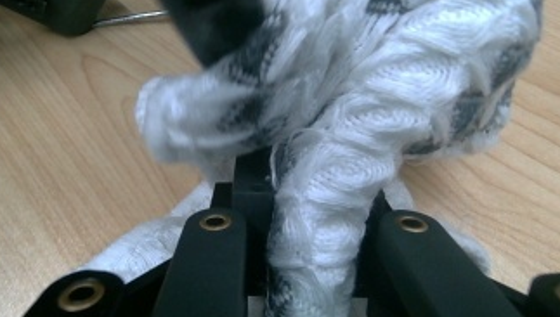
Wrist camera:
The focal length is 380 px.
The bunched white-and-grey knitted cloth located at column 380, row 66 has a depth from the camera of 70 mm.
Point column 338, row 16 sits 72 mm from the camera.
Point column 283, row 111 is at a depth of 75 mm.
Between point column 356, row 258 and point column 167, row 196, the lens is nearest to point column 356, row 258.
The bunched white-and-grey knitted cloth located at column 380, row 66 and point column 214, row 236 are 44 mm apart.
